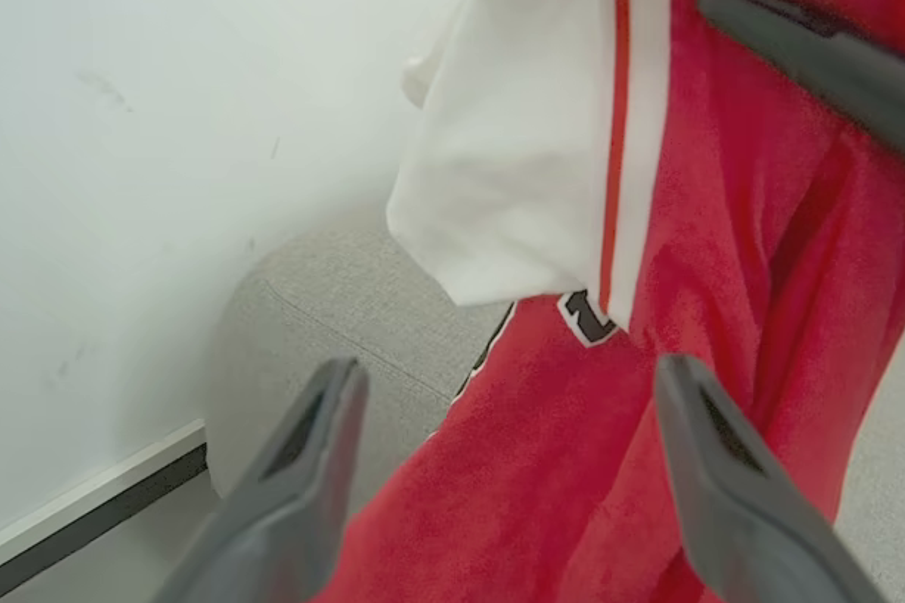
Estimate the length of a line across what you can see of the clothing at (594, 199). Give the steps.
Actual size ≈ 14.2 cm
Edge pixels: (421, 125), (899, 331)
Size in the image = sqrt((899 - 421)^2 + (331 - 125)^2) = 520 px
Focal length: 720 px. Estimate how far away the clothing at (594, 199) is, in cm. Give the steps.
Distance from the camera = focal length * actual size / size in the image = 720 * 14.2 / 520 = 19.7 cm
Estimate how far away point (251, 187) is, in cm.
69.7
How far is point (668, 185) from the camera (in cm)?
18.4
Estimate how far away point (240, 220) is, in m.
0.706
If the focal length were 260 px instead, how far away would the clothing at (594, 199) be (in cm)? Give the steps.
Distance from the camera = focal length * actual size / size in the image = 260 * 14.2 / 520 = 7.1 cm
